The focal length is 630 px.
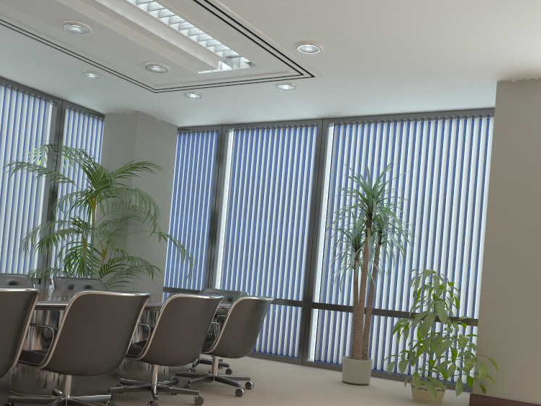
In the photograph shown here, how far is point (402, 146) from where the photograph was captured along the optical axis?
24.5 ft

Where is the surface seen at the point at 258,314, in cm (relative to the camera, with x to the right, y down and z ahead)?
(-10, 96, 537)

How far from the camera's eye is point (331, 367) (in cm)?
737

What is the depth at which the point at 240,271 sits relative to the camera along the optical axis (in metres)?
8.42

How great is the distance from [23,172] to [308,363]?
4150 mm

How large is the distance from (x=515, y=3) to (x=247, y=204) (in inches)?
185

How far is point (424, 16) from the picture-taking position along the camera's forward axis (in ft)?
15.8

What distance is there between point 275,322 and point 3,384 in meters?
3.76

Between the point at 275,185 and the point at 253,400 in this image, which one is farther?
the point at 275,185

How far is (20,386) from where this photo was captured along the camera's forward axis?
4644 millimetres

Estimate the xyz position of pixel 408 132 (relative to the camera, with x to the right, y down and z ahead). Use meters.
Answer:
(1.61, -0.81, 7.51)

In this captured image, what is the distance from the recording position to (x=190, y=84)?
7007 mm

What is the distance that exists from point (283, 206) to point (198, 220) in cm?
134

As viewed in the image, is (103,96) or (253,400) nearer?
(253,400)

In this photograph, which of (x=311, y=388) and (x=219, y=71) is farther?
(x=219, y=71)

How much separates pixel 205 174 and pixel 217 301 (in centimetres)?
437

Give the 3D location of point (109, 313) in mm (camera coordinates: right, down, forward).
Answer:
(-984, 675, 3846)

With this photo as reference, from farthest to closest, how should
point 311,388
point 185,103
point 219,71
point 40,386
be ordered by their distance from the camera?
point 185,103 → point 219,71 → point 311,388 → point 40,386

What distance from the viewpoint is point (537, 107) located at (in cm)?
584

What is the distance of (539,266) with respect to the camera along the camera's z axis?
559 centimetres

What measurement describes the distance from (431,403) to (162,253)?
4467mm

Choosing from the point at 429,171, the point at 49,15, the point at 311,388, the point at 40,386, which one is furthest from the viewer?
the point at 429,171

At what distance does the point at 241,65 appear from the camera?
20.8 ft
